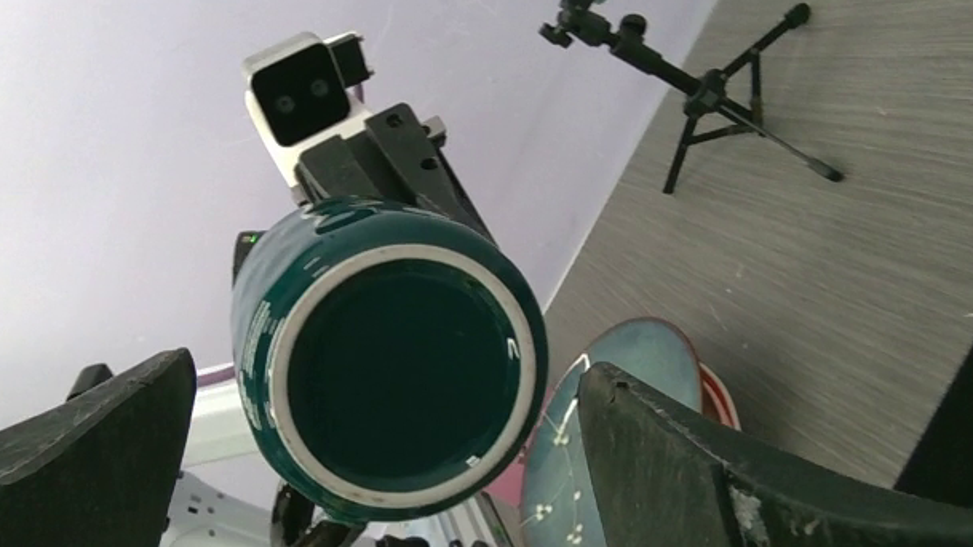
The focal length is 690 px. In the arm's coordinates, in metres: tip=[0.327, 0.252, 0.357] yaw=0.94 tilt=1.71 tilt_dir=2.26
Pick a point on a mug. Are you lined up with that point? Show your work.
Mug: pixel (390, 347)
Going straight down, the gripper lands: right of the image
Gap right in the image ≈ -0.010 m
Gap up in the image ≈ 0.021 m
Image right, in the arm's axes = (cos(yaw), sin(yaw)) = (cos(0.94), sin(0.94)) = (0.590, 0.808)
Image up, in the arm's axes = (-sin(yaw), cos(yaw)) = (-0.808, 0.590)
Move = gap right · image right + gap up · image up = -0.010 · (0.590, 0.808) + 0.021 · (-0.808, 0.590) = (-0.023, 0.004) m
Target = tip + move = (0.327, 0.252) + (-0.023, 0.004) = (0.304, 0.256) m
Distance to move = √((-0.023)² + 0.004²) = 0.023 m
Lined up (within 0.02 m)? 0.023 ≥ 0.02, so no
